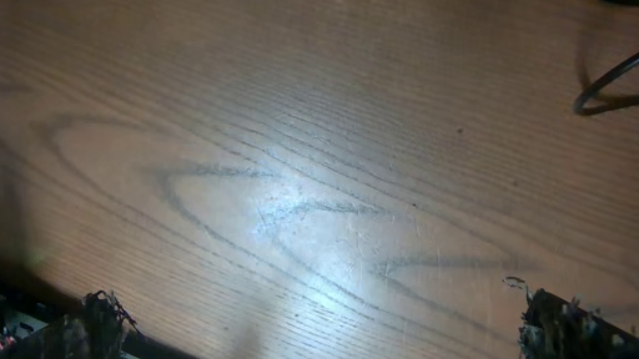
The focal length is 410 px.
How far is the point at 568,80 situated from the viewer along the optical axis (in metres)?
0.250

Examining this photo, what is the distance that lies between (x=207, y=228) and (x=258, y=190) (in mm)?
58

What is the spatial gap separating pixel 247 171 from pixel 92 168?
0.456 ft

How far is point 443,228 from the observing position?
0.954 ft

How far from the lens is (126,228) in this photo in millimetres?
347

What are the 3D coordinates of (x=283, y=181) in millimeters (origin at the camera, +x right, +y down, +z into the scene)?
(-27, 2, 306)

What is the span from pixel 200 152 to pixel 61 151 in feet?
0.424

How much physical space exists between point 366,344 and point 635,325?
0.627 ft

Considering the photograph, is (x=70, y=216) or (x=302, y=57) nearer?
(x=302, y=57)

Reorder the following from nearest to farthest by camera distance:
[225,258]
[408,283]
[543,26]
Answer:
[543,26] < [408,283] < [225,258]

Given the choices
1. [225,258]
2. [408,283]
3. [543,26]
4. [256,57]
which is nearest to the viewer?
[543,26]

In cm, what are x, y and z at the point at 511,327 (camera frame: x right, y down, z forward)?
(14.2, 11.0, 30.0)

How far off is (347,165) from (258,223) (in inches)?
3.38

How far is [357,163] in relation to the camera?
0.954ft

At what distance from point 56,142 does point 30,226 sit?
0.093m

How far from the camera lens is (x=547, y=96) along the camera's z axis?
0.837 ft

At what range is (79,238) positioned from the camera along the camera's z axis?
360mm

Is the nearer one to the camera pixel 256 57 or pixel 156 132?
pixel 256 57

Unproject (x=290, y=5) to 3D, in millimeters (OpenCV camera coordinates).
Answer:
(-20, -116, 271)

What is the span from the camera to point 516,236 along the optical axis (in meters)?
0.282

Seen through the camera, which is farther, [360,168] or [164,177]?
[164,177]

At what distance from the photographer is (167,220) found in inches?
13.22

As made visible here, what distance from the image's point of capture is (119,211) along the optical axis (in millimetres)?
343
